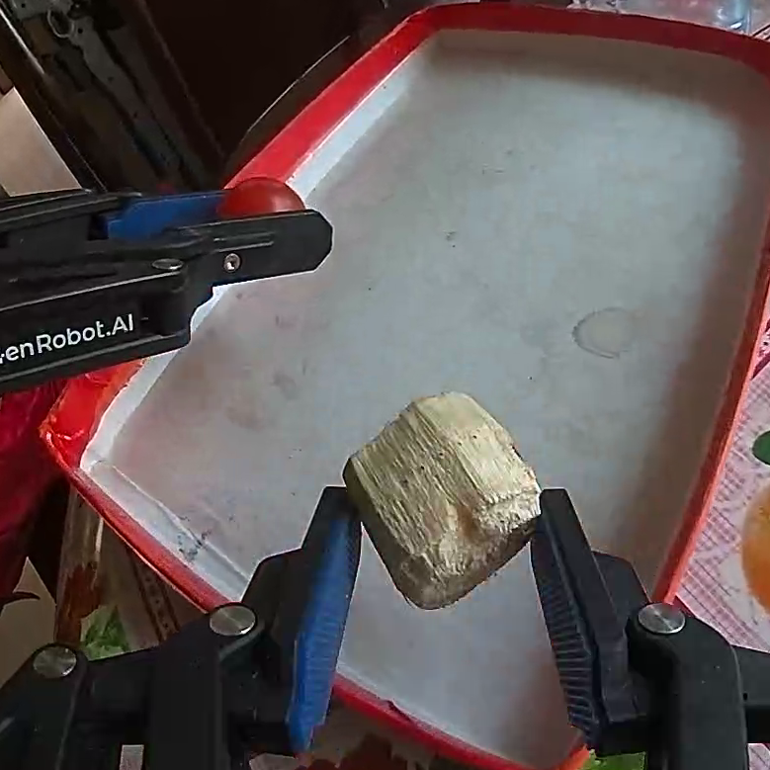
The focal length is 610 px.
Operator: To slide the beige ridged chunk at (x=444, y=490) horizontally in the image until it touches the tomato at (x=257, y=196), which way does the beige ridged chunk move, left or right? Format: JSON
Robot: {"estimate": "left"}
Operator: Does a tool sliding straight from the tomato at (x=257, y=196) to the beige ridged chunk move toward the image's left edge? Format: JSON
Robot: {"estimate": "no"}
